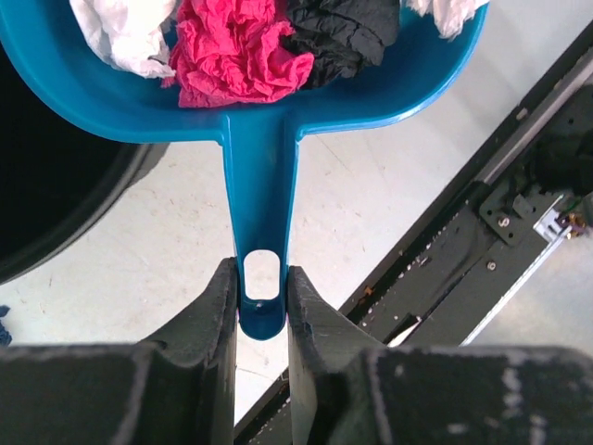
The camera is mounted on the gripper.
Q1. So how far away from us is point (580, 48) in this picture? In m, please. Digits only.
A1. 0.48

Q2. So how far away from us is point (398, 22) in this picture? In m, please. Digits only.
A2. 0.11

Q3. So how far away from us is point (451, 125) in this picture? In m, please. Digits only.
A3. 0.46

Q4. So how far away from us is point (557, 308) in this picture? In m, please. Digits only.
A4. 0.51

Q5. So how far away from us is point (328, 168) in this picture? In m, please. Digits only.
A5. 0.44

Q6. So how far away from us is point (568, 91) in this picture? In m, please. Digits only.
A6. 0.48

Q7. From this vantage point, how far off is point (309, 44)? In m, please. Digits only.
A7. 0.10

Q8. Point (398, 22) and point (568, 91): distance? In m, please. Digits only.
A8. 0.47

